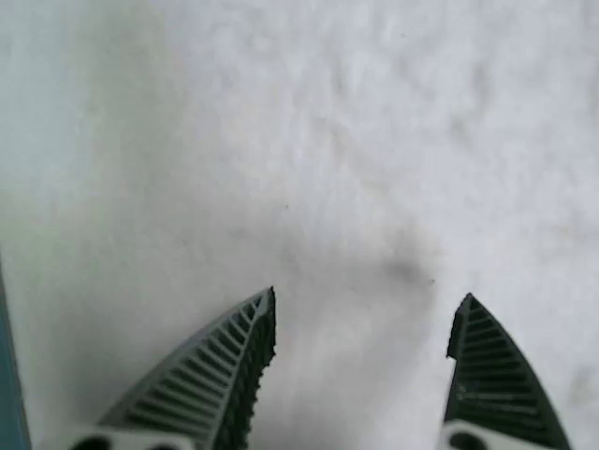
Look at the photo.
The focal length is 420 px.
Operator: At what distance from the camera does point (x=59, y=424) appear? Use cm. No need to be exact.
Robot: around 17 cm
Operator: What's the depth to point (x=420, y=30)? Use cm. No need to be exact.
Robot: around 13 cm
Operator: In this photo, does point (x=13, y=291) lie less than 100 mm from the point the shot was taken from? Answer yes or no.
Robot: no
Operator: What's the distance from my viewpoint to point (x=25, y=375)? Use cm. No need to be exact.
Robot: around 17 cm
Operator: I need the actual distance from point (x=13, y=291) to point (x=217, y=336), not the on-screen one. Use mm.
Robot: around 117 mm
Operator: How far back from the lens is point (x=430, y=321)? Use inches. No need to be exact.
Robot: around 5 in
